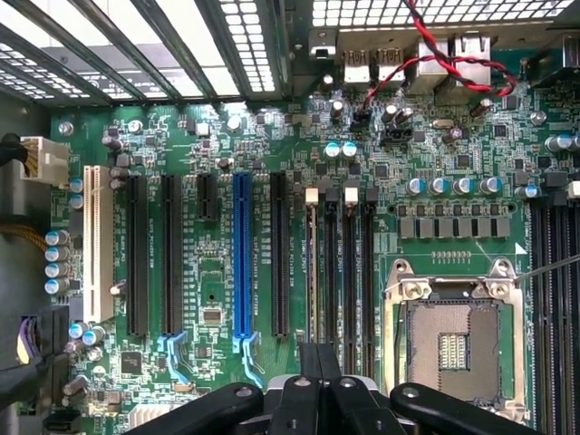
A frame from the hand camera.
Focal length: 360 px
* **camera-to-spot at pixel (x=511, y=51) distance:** 18.7 centimeters
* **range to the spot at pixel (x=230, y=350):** 20.3 centimeters
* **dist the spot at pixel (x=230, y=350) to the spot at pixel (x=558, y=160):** 21.3 centimeters
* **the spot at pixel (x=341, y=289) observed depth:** 20.0 centimeters
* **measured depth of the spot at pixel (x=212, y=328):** 20.4 centimeters
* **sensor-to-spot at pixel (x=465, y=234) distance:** 19.3 centimeters
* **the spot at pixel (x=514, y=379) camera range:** 19.5 centimeters
